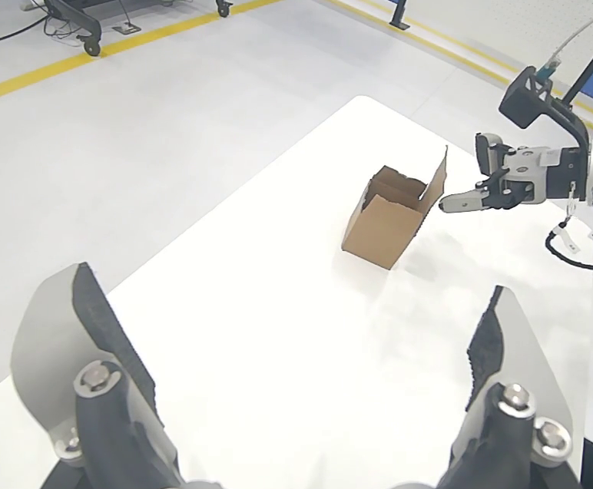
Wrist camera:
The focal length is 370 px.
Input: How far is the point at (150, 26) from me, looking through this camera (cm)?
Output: 218.9 cm, roughly.
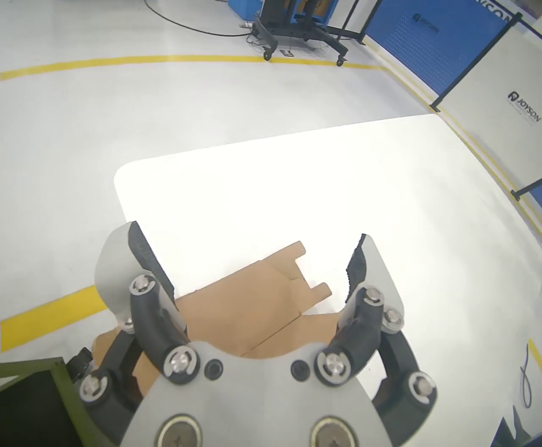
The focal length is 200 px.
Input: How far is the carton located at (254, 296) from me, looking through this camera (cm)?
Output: 21.5 cm, roughly.
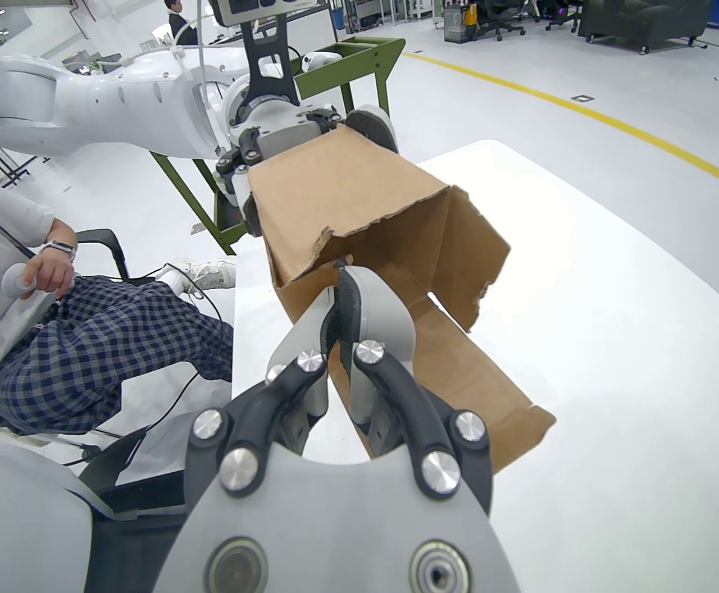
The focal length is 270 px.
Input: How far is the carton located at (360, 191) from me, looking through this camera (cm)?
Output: 12.1 cm, roughly.
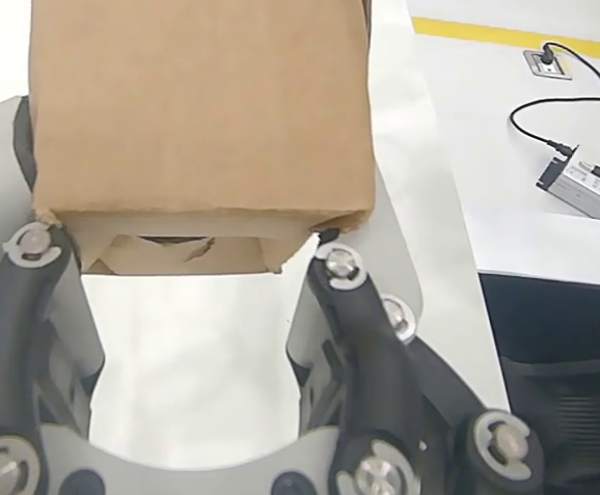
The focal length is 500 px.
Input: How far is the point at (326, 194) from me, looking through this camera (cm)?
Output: 10.3 cm, roughly.
